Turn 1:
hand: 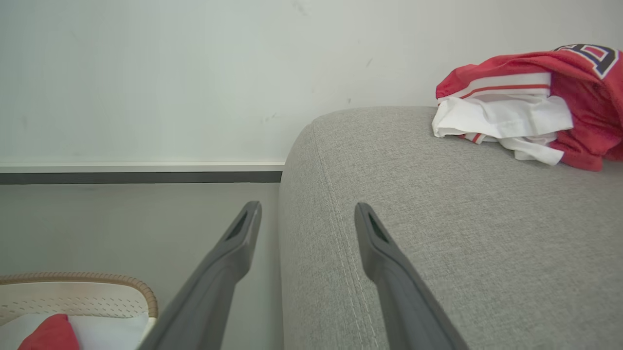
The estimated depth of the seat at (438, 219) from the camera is 170 mm.
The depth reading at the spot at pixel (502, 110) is 224 mm.
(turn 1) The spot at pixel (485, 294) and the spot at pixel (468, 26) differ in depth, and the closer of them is the spot at pixel (485, 294).
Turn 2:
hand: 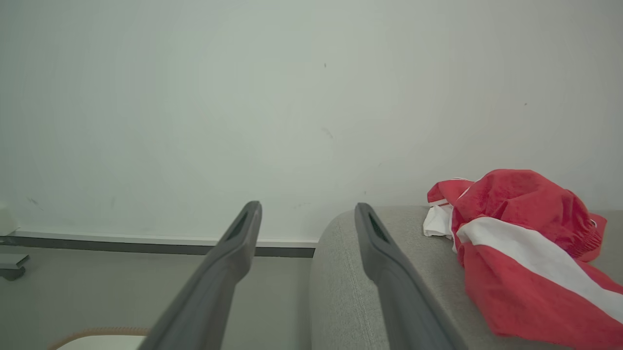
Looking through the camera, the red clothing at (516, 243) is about 210 mm away.
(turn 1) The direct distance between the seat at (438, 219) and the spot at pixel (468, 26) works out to 549 mm.
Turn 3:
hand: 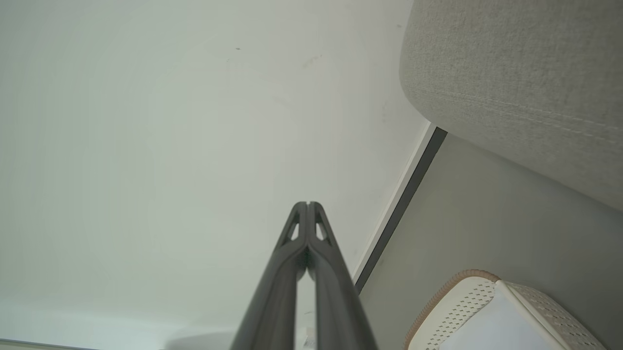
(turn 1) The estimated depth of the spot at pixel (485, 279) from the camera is 136 mm.
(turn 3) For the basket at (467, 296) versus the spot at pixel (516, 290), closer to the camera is the spot at pixel (516, 290).
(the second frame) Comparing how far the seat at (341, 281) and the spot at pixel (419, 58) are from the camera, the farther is the spot at pixel (419, 58).
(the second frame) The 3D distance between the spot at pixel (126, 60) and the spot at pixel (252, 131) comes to 334 mm.
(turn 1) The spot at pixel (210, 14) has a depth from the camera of 429 mm.
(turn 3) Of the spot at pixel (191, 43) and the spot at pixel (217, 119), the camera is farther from the spot at pixel (217, 119).
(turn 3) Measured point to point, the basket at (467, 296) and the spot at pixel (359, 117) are 462 mm apart.
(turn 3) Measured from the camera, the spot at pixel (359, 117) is 621 mm away.
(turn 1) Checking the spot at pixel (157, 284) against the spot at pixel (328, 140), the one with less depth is the spot at pixel (328, 140).
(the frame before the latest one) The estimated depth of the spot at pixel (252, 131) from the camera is 629 mm.
